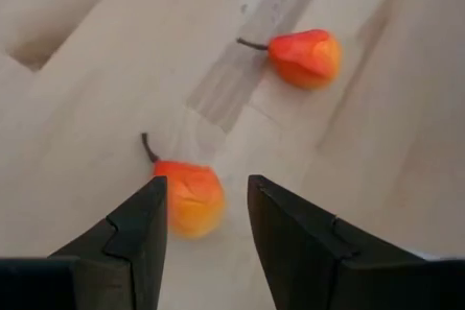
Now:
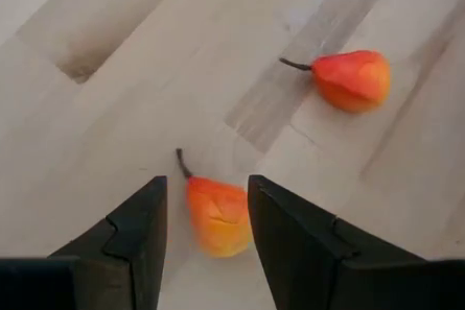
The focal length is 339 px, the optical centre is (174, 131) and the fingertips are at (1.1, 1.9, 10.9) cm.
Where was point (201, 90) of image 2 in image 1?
[161, 73]
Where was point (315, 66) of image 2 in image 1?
[270, 45]
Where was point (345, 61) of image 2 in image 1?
[299, 40]
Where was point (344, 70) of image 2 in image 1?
[298, 49]
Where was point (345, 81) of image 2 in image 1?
[300, 59]
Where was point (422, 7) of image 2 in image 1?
out of view
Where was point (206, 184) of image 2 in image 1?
[174, 166]
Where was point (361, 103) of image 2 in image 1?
[315, 80]
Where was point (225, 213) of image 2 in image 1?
[195, 194]
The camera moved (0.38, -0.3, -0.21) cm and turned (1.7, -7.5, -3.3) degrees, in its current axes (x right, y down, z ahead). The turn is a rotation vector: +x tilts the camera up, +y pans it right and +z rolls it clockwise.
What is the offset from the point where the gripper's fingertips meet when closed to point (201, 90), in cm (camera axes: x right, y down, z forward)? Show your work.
Match in image 1: (161, 73)
Lens distortion: small
With the camera's turn undone = (161, 73) rotated by (-1.7, 7.5, 3.3) degrees = (208, 84)
Parallax in x = 208 - 201 = 7 px, too small to triangulate
Depth: about 17.3 cm
Right of the camera = (x - centre x) * depth / focal length = (201 - 174) * 17.3 / 339 = 1.4 cm
Down from the camera = (y - centre y) * depth / focal length = (90 - 131) * 17.3 / 339 = -2.1 cm
Offset = (right, down, depth) - fingertips = (1.4, -2.1, 17.3) - (1.1, 1.9, 10.9) = (0.3, -4.0, 6.4) cm
Between the fingers? no
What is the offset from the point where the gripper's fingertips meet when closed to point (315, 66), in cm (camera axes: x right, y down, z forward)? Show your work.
Match in image 1: (270, 45)
Lens distortion: small
With the camera's turn undone = (270, 45) rotated by (-1.7, 7.5, 3.3) degrees = (324, 59)
Parallax in x = 324 - 315 = 9 px, too small to triangulate
Depth: about 16.7 cm
Right of the camera = (x - centre x) * depth / focal length = (315 - 174) * 16.7 / 339 = 6.9 cm
Down from the camera = (y - centre y) * depth / focal length = (66 - 131) * 16.7 / 339 = -3.2 cm
Offset = (right, down, depth) - fingertips = (6.9, -3.2, 16.7) - (1.1, 1.9, 10.9) = (5.8, -5.1, 5.8) cm
Between the fingers? no
